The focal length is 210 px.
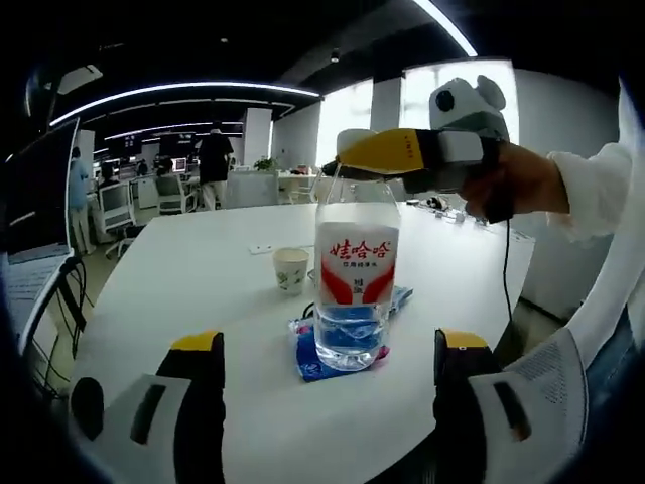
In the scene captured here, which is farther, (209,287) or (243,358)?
(209,287)

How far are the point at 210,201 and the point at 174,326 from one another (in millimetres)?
2665

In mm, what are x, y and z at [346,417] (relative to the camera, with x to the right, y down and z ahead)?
(20, 209, 184)

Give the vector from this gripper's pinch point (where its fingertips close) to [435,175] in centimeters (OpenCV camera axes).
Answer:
(7.6, -9.4, 0.4)

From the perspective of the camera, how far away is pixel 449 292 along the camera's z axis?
0.452 metres

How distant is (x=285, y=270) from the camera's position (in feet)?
1.290

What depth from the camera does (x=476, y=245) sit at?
2.655ft

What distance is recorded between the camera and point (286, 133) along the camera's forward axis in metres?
5.800

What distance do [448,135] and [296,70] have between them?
428.4 cm

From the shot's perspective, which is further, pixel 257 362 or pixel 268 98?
pixel 268 98

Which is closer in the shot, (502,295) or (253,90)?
(502,295)

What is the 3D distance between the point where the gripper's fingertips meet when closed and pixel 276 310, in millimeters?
275

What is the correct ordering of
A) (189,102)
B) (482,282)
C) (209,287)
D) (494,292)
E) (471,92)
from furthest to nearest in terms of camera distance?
(189,102) → (482,282) → (494,292) → (209,287) → (471,92)

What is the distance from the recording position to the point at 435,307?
40.0 cm

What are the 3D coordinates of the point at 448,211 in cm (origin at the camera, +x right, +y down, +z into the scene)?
(101.5, -23.9, 158.5)

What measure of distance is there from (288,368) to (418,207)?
160.9cm

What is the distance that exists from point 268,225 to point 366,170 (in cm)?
77.1

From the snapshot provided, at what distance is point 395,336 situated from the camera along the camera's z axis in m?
0.324

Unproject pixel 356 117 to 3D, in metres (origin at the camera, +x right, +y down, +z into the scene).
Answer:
(0.517, -2.306, 3.531)

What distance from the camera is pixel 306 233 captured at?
77.8 cm

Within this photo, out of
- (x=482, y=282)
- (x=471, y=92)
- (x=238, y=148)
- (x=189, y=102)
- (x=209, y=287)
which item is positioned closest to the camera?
(x=471, y=92)

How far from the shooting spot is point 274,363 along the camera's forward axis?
10.07 inches

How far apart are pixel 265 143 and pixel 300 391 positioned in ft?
21.068

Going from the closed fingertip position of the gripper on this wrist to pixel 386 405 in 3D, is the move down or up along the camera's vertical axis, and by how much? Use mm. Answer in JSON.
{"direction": "down", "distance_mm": 157}

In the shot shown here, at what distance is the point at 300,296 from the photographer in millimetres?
416

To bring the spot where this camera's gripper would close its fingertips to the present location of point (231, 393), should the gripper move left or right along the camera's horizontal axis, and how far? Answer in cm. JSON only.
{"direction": "left", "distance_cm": 12.0}

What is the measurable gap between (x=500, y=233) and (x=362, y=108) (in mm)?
3327
